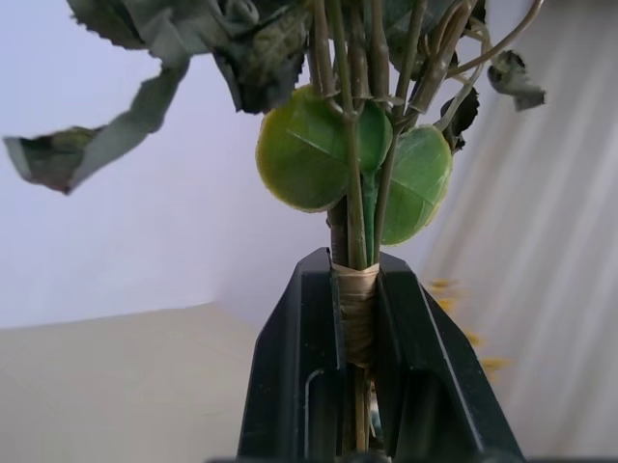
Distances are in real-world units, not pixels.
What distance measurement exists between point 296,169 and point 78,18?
52 mm

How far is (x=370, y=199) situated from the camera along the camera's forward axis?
3.18 inches

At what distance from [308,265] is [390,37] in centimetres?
5.1

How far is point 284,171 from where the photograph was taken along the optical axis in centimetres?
8.1

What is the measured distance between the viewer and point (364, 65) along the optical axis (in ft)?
0.244

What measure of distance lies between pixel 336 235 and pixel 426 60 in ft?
0.139

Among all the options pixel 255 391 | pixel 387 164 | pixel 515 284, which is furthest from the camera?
pixel 515 284

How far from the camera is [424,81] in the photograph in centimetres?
8.1

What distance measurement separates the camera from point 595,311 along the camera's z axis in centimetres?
107.3

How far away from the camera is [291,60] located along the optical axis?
0.237 feet

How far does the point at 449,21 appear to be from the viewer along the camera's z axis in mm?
79

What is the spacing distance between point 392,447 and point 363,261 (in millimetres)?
36

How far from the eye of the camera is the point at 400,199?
3.35 inches

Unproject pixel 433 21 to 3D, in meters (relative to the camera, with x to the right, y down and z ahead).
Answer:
(0.026, -0.044, 0.078)

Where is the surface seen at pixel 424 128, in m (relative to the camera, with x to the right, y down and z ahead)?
(0.027, -0.024, 0.088)

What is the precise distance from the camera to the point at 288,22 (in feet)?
0.230

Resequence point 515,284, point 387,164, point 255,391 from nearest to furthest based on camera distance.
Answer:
point 255,391, point 387,164, point 515,284

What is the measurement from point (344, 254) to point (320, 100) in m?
0.033

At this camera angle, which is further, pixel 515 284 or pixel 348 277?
pixel 515 284

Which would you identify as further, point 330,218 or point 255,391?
point 330,218

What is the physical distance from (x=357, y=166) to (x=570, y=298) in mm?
1293

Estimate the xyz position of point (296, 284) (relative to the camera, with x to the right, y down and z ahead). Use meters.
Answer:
(-0.003, 0.010, 0.077)
